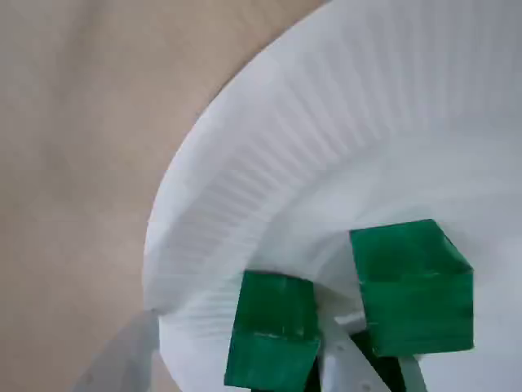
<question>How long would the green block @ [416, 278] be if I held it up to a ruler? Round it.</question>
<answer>about 3 cm</answer>
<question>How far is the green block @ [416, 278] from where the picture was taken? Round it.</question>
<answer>about 5 cm</answer>
